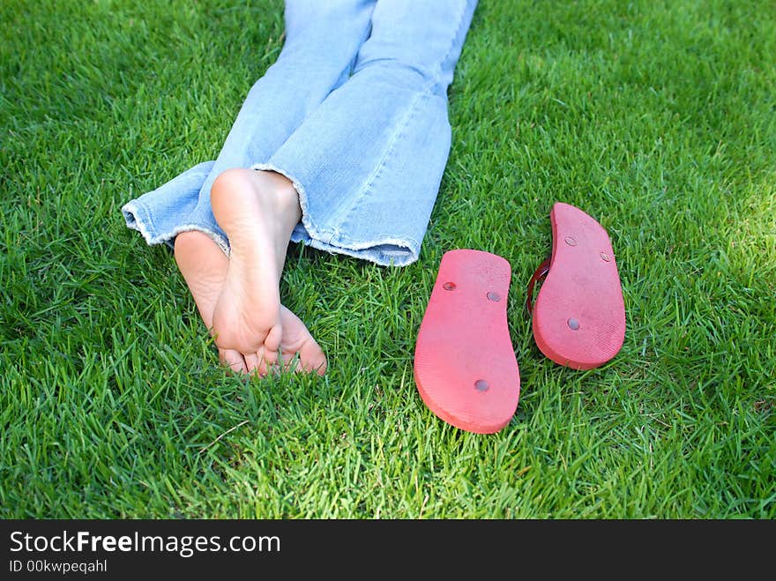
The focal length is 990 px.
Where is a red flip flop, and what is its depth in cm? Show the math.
Location: (469, 345)
Edge pixels: (467, 249), (469, 431)
Size in pixels = sqrt((469 - 467)**2 + (431 - 249)**2) = 182 px
True size ~ 21.5 cm
Depth = focal length * true size / size in pixels = 990 * 21.5 / 182 = 117.0 cm
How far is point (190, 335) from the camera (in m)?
1.211
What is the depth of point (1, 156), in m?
1.453
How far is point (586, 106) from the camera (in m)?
1.667
